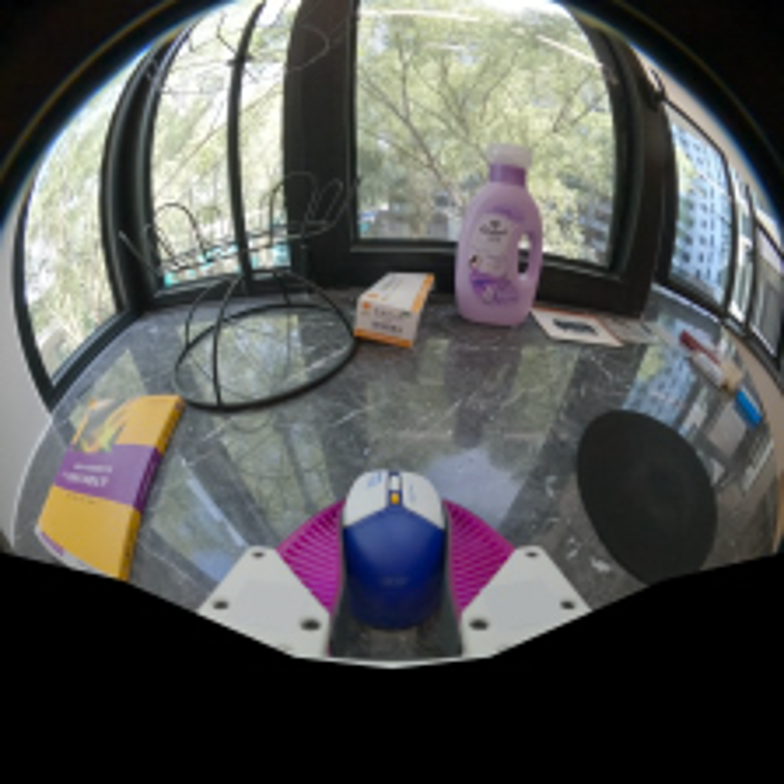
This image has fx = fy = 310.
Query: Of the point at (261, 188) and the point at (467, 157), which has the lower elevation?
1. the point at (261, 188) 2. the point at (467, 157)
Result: 1. the point at (261, 188)
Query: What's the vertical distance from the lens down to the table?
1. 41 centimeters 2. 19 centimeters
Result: 2. 19 centimeters
